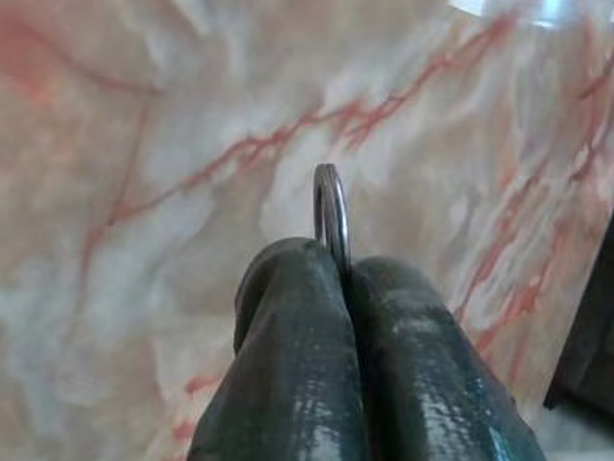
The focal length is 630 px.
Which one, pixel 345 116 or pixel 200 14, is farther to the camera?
pixel 345 116

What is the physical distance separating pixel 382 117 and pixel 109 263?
131 millimetres

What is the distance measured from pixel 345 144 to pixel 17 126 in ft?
0.432

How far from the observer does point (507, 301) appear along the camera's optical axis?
0.486 metres

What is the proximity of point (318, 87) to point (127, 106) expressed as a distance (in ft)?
0.258

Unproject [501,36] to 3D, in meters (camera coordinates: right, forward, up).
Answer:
(0.094, 0.310, 0.095)

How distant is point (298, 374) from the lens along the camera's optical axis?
61 mm

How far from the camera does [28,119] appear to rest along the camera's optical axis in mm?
156

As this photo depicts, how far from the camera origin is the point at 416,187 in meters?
0.311

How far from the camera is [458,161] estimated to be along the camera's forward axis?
1.091 ft

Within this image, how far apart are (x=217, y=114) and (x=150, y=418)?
116 millimetres

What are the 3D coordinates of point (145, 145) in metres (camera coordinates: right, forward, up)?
(-0.047, 0.184, 0.025)

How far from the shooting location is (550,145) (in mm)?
422

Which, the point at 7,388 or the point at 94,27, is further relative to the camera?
the point at 7,388

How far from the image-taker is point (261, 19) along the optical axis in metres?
0.197

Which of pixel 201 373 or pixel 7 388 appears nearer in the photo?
pixel 7 388

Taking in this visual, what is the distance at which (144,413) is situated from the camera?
0.752 feet
